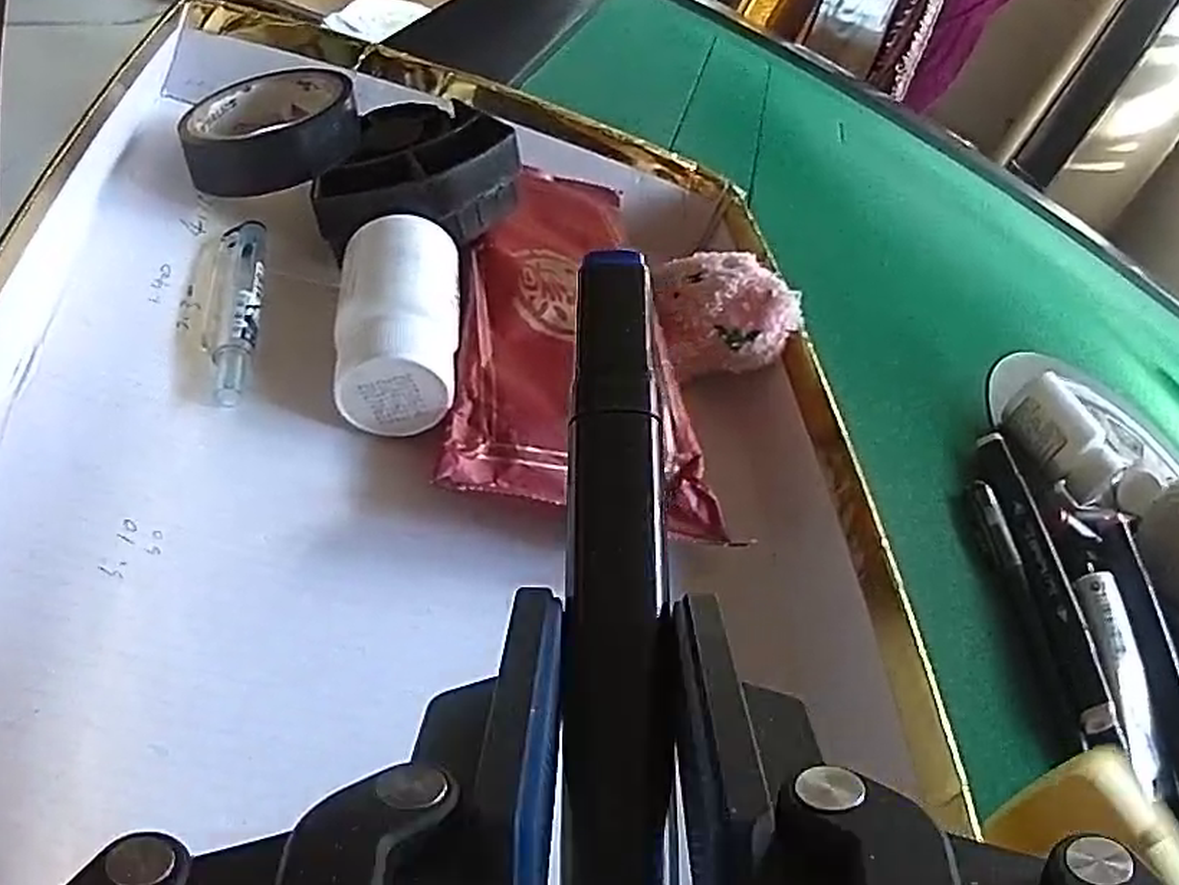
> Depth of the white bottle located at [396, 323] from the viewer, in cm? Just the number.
21.6
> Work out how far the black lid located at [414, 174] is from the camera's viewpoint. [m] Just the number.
0.248
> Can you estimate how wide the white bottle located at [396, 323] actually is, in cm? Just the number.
3.3
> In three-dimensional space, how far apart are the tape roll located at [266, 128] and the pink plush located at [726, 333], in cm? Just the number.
16.1
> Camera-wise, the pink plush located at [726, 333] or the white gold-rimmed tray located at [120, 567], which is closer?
white gold-rimmed tray
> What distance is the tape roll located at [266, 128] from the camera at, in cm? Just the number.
25.0
